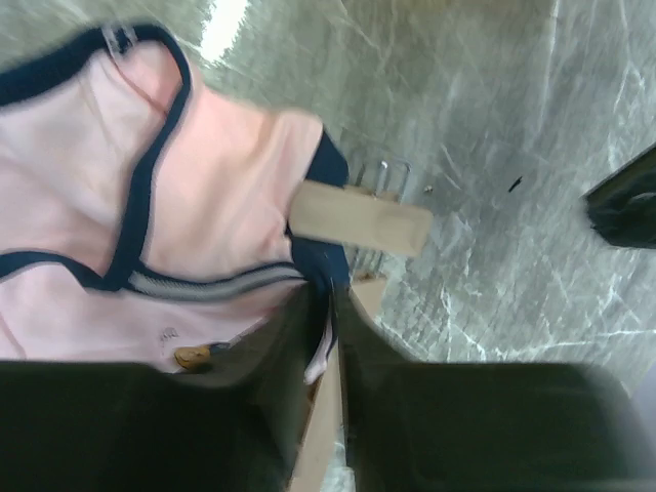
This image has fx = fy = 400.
- Distance of the surface at [34, 54] relative to the underwear near [215, 196]?
(A) 114 millimeters
(B) 63 millimeters
(C) 205 millimeters
- (B) 63 millimeters
- Which is the closer of the two, the surface at [301, 176] or the surface at [563, 322]?
(A) the surface at [301, 176]
(B) the surface at [563, 322]
- (A) the surface at [301, 176]
- How far is the underwear near [215, 196] from where the picture was taken?
(A) 68 millimeters
(B) 17 millimeters
(C) 135 millimeters
(D) 34 millimeters
- (C) 135 millimeters
- The surface at [262, 112] to the surface at [279, 264], how far?
(A) 20 millimeters
(B) 55 millimeters
(C) 33 millimeters
- (B) 55 millimeters
- Is the surface at [279, 264] at less than 70 millimeters from the camera?
(A) Yes
(B) No
- (B) No
